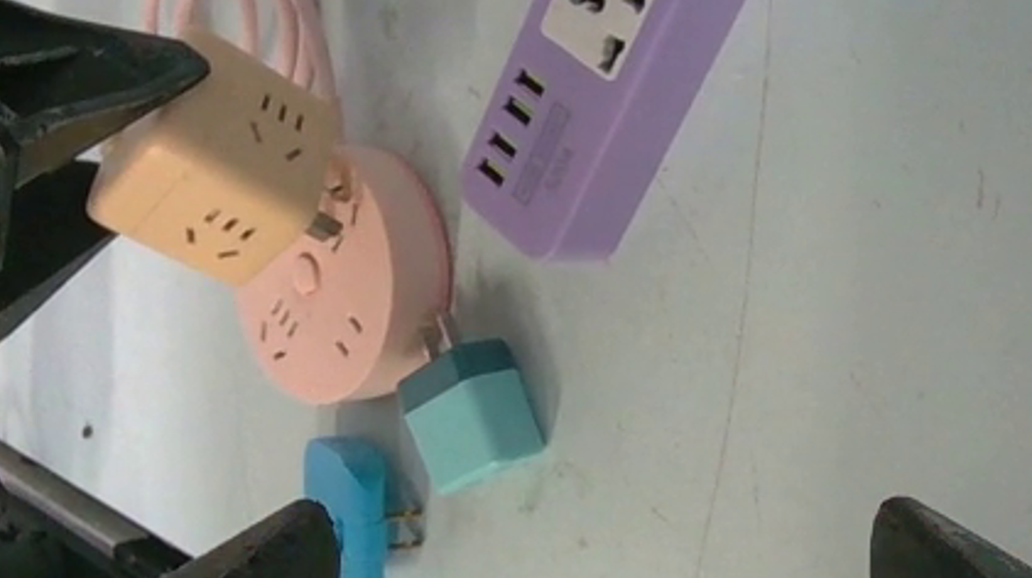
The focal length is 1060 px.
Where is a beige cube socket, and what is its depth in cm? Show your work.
Location: (216, 170)
Endpoints: (168, 255), (276, 75)
Apparent size = sqrt((276 - 168)**2 + (255 - 75)**2) = 210 px
True size ~ 7.0 cm
Depth = focal length * true size / apparent size = 1060 * 7.0 / 210 = 35.3 cm
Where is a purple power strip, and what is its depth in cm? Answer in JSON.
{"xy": [577, 131], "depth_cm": 31.6}
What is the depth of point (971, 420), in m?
0.282
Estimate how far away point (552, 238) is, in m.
0.326
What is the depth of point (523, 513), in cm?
39.0
